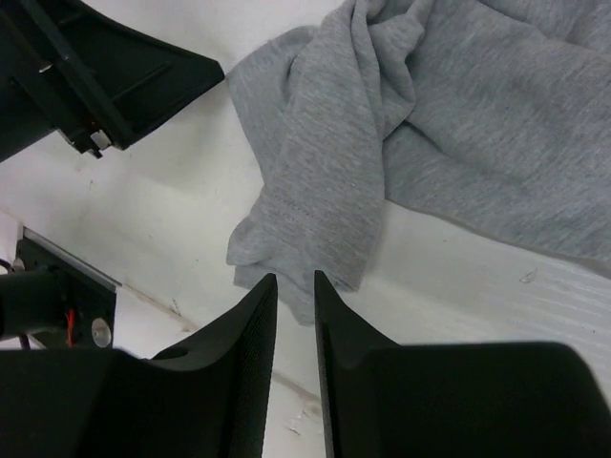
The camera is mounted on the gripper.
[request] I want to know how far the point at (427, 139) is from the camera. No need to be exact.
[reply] 19 centimetres
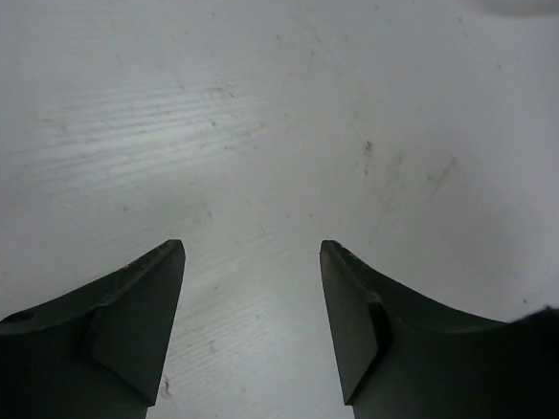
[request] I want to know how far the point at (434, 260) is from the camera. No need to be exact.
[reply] 30 centimetres
